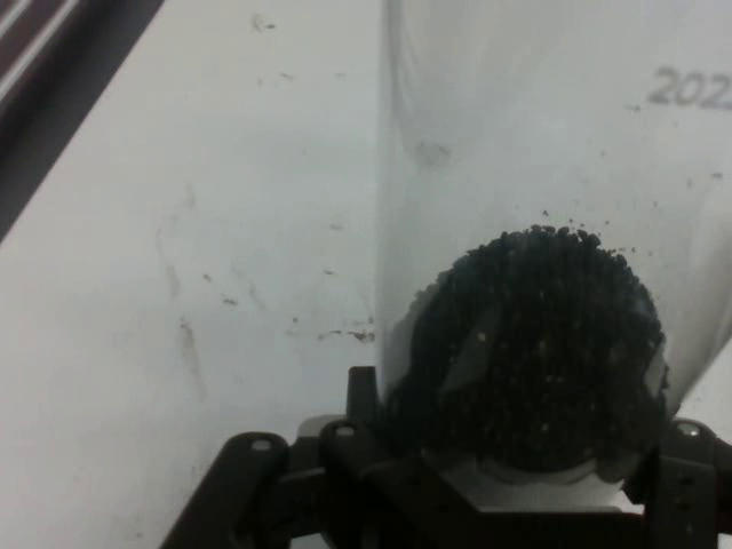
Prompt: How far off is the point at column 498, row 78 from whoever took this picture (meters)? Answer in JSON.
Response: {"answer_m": 0.330}

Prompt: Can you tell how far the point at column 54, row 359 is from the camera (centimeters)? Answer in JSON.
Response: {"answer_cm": 25.3}

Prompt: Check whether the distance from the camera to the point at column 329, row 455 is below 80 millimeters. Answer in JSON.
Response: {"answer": false}

